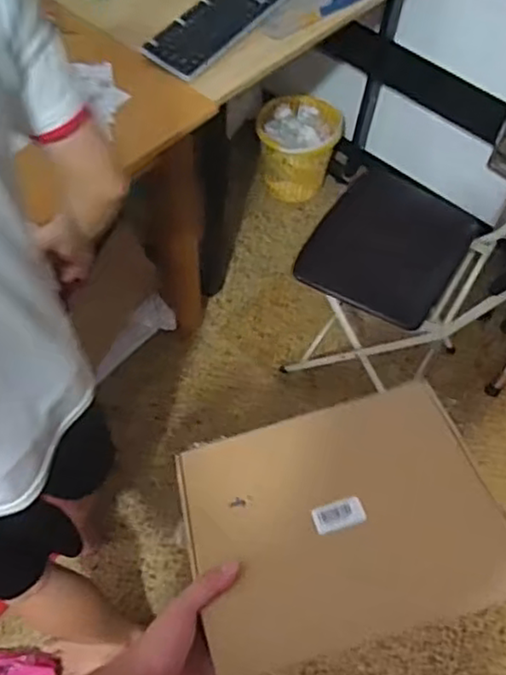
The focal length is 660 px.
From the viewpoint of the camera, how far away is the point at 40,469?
833 mm

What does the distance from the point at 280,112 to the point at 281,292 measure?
551mm

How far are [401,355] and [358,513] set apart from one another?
1.22m

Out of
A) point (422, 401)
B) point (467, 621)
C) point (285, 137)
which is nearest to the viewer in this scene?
point (422, 401)

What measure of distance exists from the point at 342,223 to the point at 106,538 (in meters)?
0.91

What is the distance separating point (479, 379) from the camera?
185.5 cm

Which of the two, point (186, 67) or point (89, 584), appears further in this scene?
point (89, 584)

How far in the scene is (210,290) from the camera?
75.65 inches

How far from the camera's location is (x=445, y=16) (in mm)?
1672

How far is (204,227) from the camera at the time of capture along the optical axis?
163.9 centimetres

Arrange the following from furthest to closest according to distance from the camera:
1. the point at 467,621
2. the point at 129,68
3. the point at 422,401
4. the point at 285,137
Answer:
1. the point at 285,137
2. the point at 467,621
3. the point at 129,68
4. the point at 422,401

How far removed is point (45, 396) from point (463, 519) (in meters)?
0.51

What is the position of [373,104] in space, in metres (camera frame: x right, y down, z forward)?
(0.349, -0.669, 1.958)

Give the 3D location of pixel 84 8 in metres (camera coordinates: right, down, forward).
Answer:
(-0.345, -0.672, 1.416)

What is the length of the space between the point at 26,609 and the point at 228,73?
3.973 feet

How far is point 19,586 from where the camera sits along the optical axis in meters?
1.05

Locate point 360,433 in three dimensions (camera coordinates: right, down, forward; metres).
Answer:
(0.127, 0.113, 0.773)

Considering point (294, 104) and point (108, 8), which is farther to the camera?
point (294, 104)

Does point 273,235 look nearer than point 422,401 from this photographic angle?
No

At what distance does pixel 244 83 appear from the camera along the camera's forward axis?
1.34 meters

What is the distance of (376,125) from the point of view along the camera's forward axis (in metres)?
1.99

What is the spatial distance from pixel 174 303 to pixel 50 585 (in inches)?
31.09

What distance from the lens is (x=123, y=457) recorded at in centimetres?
163.3
